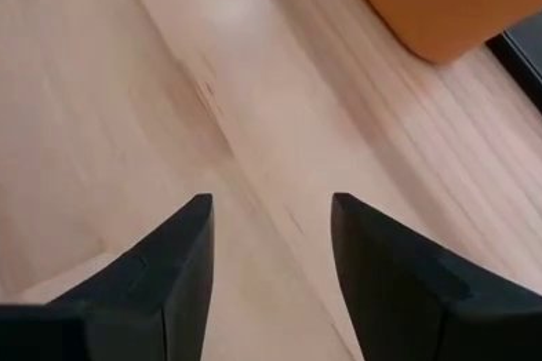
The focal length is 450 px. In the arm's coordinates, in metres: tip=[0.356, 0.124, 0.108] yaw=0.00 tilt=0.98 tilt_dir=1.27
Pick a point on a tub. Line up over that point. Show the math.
Tub: at (419, 0)
Going straight down, the gripper lands at: (149, 304)
Error right in the image ~ 0.200 m
Error up in the image ~ 0.256 m
Image right, in the arm's axes = (cos(yaw), sin(yaw)) = (cos(0.00), sin(0.00)) = (1.000, 0.000)
Image up, in the arm's axes = (-sin(yaw), cos(yaw)) = (0.000, 1.000)
Move = error right * image right + error up * image up = 0.200 * (1.000, 0.000) + 0.256 * (0.000, 1.000) = (0.200, 0.256) m
Target = tip + move = (0.356, 0.124) + (0.200, 0.256) = (0.556, 0.380) m
Length of the move = sqrt(0.200**2 + 0.256**2) = 0.325 m
Lined up before moving (within 0.02 m)? 0.325 >= 0.02, so no
